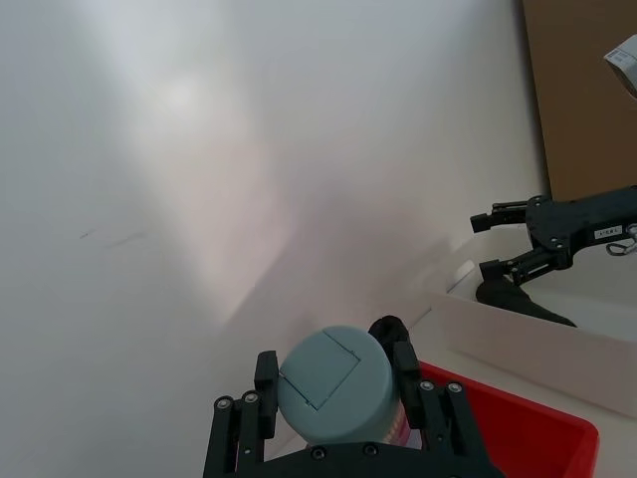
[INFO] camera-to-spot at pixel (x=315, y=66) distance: 535 millimetres
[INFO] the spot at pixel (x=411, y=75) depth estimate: 646 millimetres
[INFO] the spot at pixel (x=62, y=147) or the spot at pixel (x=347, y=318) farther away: the spot at pixel (x=347, y=318)
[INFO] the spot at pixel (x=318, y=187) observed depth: 554 millimetres
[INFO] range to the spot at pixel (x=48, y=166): 369 millimetres
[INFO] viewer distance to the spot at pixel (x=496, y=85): 791 millimetres
